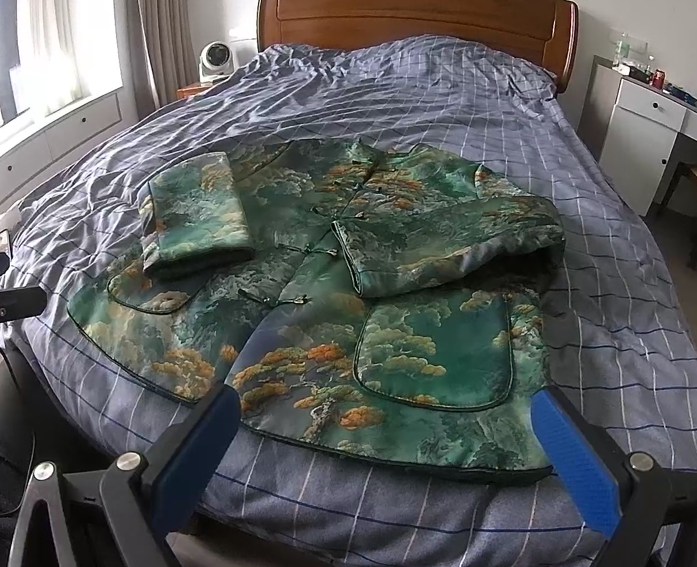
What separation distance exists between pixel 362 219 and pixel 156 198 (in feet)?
1.042

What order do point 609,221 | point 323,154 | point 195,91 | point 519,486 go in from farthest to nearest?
1. point 195,91
2. point 323,154
3. point 609,221
4. point 519,486

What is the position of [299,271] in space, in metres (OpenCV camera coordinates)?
(-0.054, -0.013, 0.389)

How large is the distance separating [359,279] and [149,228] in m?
0.312

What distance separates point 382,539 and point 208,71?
2.535m

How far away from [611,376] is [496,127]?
0.826 m

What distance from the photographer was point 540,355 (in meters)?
0.280

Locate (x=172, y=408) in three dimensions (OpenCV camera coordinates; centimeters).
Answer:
(-17.8, 12.3, 30.6)

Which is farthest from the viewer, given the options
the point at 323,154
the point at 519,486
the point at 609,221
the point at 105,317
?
the point at 323,154

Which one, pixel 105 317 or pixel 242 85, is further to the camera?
pixel 242 85

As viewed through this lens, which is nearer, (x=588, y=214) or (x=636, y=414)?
(x=636, y=414)

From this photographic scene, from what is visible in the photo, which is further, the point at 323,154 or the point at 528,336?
the point at 323,154

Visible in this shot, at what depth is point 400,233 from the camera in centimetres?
42.9

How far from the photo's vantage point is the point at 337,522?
0.241 meters

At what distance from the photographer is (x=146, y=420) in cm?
29.9

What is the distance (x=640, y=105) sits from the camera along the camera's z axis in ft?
3.517

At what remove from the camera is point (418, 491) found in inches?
9.58

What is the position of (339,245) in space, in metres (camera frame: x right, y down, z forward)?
(-0.011, -0.046, 0.428)

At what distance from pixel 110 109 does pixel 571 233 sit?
8.559 feet

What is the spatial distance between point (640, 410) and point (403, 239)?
13.25 inches

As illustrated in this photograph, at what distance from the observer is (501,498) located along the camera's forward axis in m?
0.228

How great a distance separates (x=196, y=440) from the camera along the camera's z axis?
8.1 centimetres

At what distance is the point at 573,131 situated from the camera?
953 millimetres
